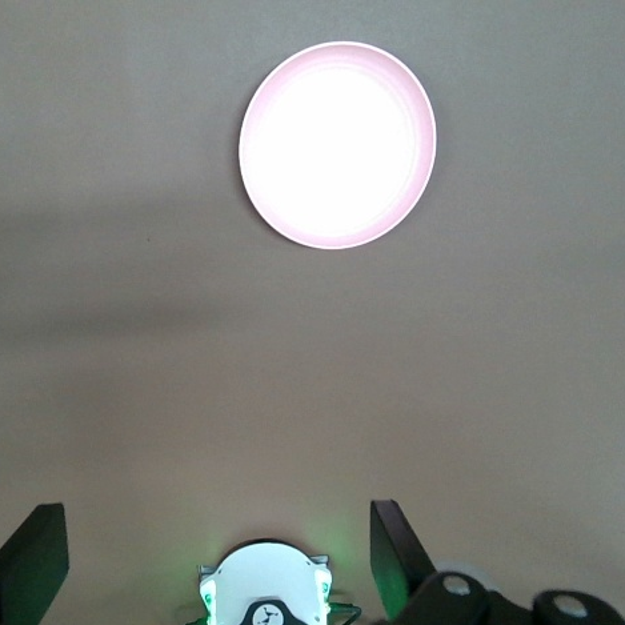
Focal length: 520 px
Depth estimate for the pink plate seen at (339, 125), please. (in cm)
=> 51.3 cm
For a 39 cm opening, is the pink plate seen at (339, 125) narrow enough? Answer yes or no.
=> Yes
